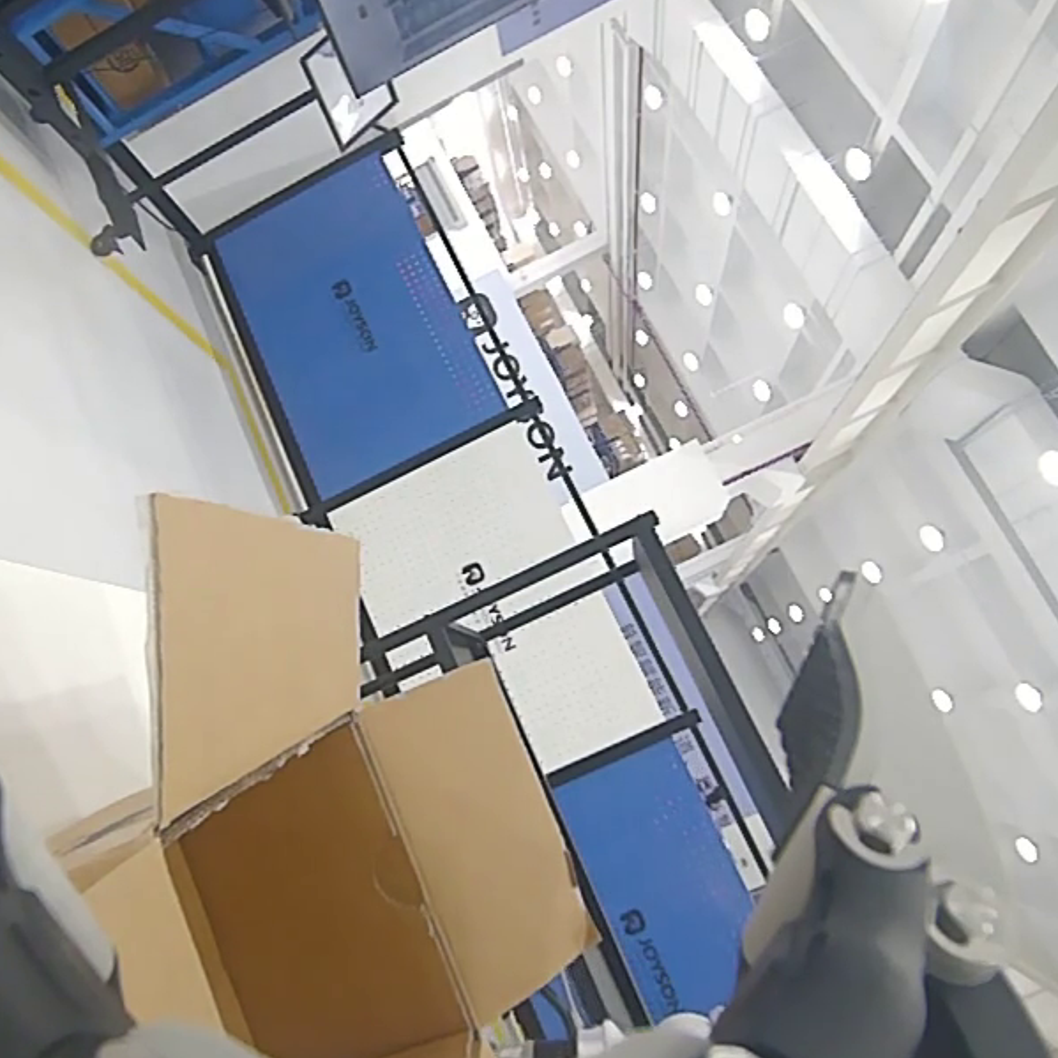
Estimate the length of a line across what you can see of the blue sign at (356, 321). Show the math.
Physical size ≈ 87.2 cm
Edge pixels: (261, 367), (443, 281)
Size in pixels = √((443 − 261)² + (367 − 281)²) = 201 px
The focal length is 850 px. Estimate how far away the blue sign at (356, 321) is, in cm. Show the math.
Distance from the camera = focal length × physical size / size in pixels = 850 × 87.2 / 201 = 368.8 cm
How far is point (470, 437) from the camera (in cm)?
347.0
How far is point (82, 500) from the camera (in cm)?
200.9
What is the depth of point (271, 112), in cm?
334.1
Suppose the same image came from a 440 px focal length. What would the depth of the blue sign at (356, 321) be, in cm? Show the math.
Distance from the camera = focal length × physical size / size in pixels = 440 × 87.2 / 201 = 190.9 cm
